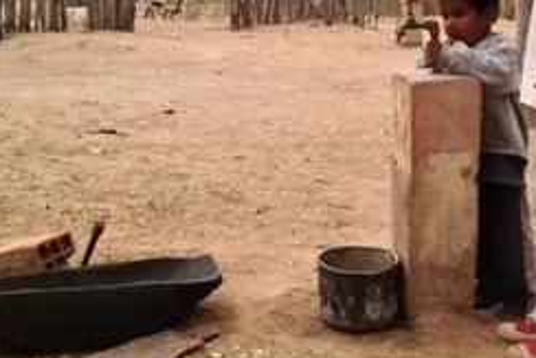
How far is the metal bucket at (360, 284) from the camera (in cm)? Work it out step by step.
Edge pixels: (316, 286), (404, 287)
Real size ≈ 28.8 cm
Size in the image = √((404 − 316)² + (287 − 286)²) = 88 px
Focal length ≈ 870 px
Distance from the camera = focal length × real size ÷ size in the image = 870 × 28.8 ÷ 88 = 284.7 cm
